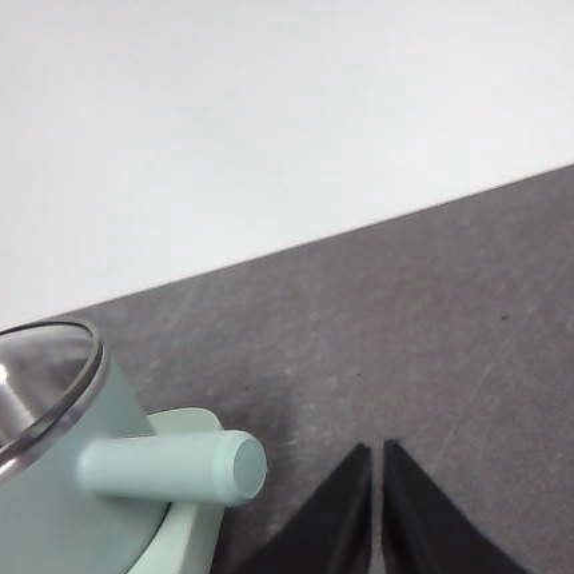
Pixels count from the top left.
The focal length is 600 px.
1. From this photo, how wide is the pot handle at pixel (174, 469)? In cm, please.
Close to 2.9 cm.
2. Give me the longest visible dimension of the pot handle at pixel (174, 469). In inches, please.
I make the pot handle at pixel (174, 469) about 3.5 in.
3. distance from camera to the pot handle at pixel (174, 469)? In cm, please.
Roughly 25.6 cm.
